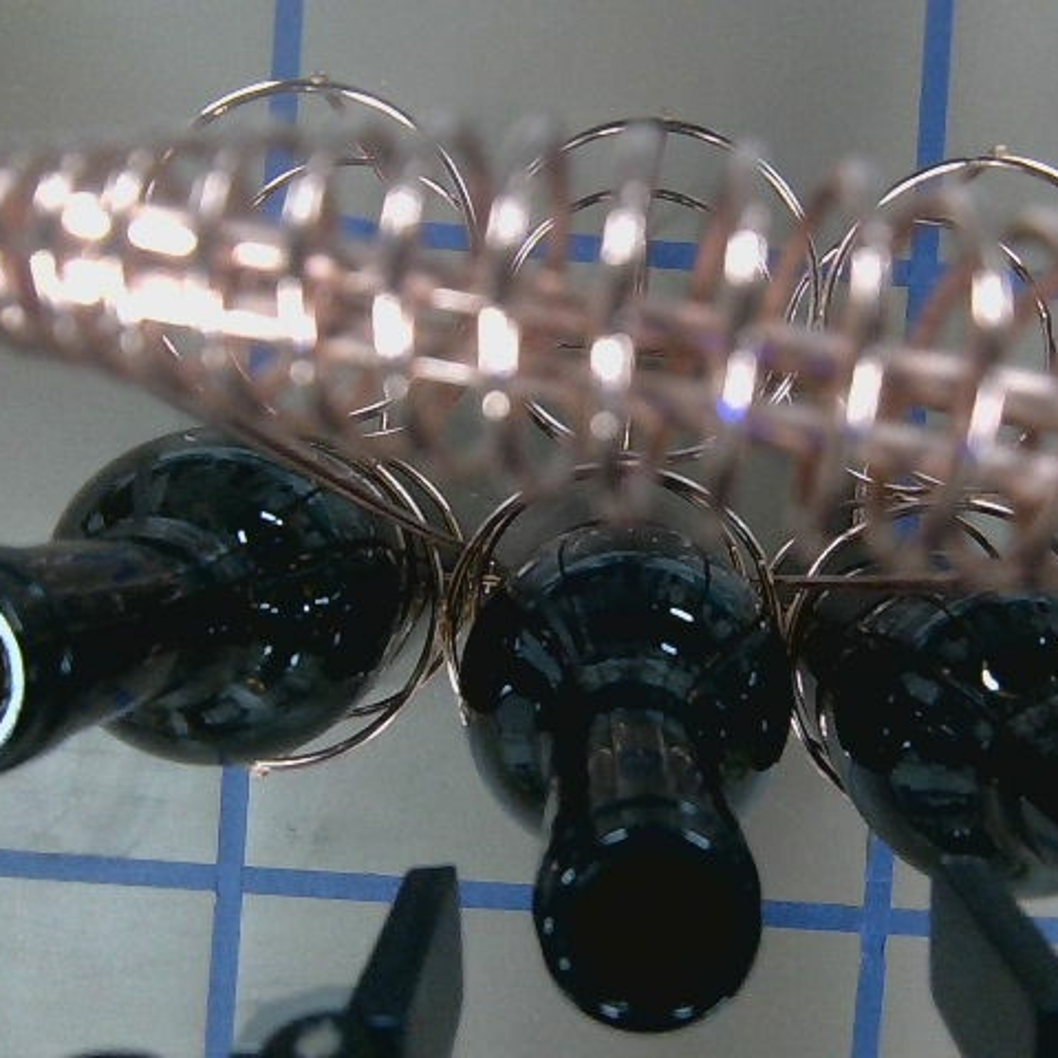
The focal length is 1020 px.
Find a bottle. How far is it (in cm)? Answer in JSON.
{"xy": [210, 605], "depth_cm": 16.8}
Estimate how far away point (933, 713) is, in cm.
20.7
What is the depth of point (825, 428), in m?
0.22
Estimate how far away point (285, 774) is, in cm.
37.1
